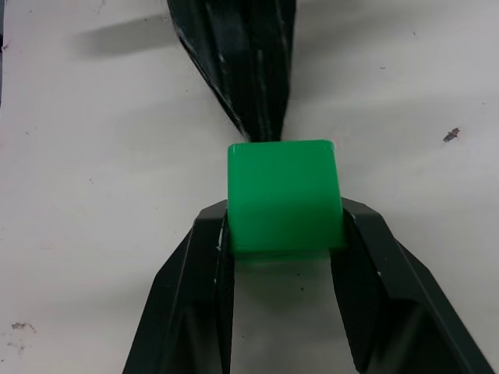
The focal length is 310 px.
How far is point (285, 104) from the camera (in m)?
0.083
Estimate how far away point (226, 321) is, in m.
0.066
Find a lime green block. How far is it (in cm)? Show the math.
Position in the image: (284, 208)
Edges: (228, 202), (340, 198)
Apparent size = sqrt((340 - 228)^2 + (202 - 198)^2) = 112 px
True size ≈ 2.7 cm
Distance from the camera = focal length * true size / apparent size = 310 * 2.7 / 112 = 7.5 cm
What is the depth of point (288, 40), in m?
0.081
